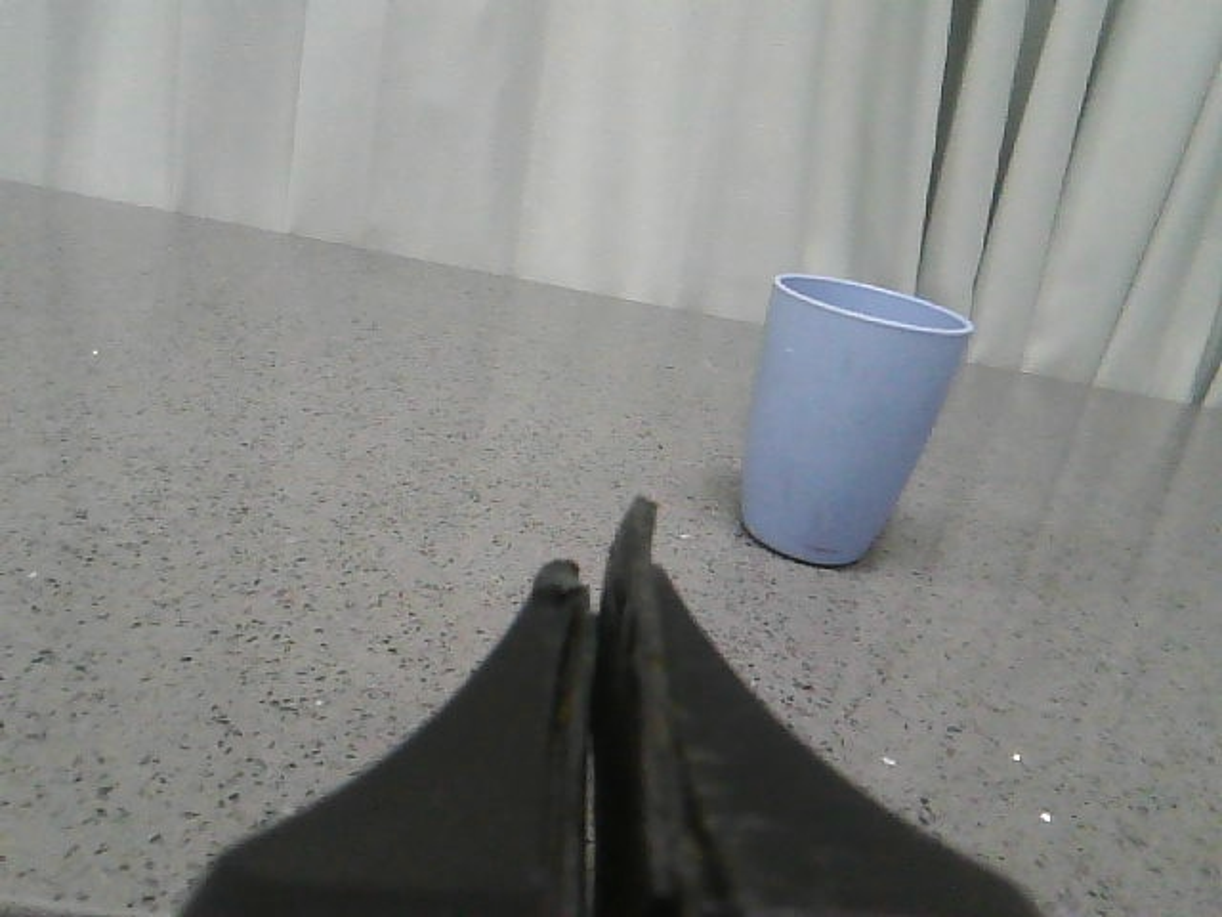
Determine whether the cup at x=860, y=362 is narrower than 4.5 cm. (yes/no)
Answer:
no
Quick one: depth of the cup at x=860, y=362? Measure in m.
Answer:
approximately 0.339 m
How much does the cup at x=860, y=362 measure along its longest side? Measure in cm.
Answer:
approximately 12.3 cm
